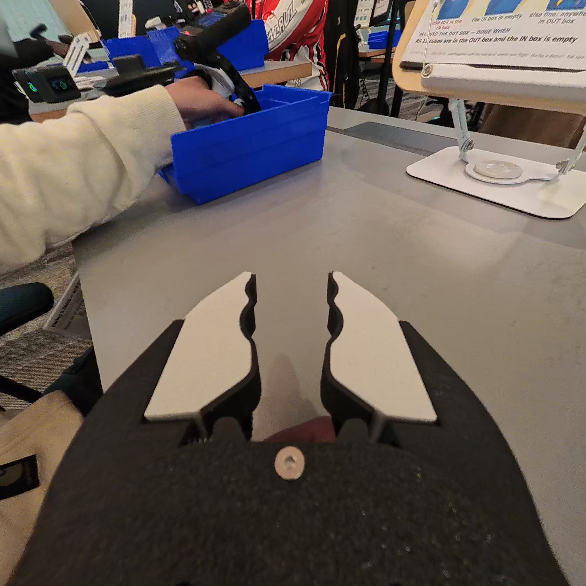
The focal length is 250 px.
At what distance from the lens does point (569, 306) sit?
21.6 cm

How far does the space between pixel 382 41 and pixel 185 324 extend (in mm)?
3308

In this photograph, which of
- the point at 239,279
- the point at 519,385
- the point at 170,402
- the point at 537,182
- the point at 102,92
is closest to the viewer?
the point at 170,402

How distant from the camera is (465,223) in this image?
0.310 metres

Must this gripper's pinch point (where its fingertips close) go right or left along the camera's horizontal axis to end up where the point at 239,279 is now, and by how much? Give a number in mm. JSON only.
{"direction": "left", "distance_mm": 25}

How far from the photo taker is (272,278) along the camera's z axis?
268 mm

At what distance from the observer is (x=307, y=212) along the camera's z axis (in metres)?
0.355

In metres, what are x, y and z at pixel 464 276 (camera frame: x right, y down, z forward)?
(0.175, -0.017, 0.250)

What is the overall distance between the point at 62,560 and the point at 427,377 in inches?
3.29

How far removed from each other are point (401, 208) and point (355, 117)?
19.53 inches

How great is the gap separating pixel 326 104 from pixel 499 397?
1.534 feet

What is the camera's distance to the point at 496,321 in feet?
0.691

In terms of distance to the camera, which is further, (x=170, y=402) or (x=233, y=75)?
(x=233, y=75)

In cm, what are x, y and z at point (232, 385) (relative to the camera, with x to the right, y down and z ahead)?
(-1.7, 2.6, 6.8)

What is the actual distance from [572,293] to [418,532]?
11.82 inches

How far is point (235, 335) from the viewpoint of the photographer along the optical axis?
3.36 inches

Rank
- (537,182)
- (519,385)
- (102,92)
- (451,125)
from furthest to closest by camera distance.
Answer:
(451,125)
(102,92)
(537,182)
(519,385)

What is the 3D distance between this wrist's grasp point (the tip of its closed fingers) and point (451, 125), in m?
2.951

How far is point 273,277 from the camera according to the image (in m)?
0.269

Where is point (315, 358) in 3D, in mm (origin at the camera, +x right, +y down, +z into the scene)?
(18, 53, 201)

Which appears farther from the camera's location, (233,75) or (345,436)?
(233,75)

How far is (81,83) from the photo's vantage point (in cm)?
82.4

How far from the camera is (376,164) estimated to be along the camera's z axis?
0.451 m

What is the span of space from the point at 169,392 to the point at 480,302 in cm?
26.1

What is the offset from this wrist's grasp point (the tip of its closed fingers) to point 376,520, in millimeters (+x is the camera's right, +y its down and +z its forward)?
(15, 49, -101)

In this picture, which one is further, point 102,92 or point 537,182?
point 102,92

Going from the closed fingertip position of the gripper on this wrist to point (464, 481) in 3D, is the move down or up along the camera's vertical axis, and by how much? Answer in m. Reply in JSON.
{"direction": "down", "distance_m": 0.048}
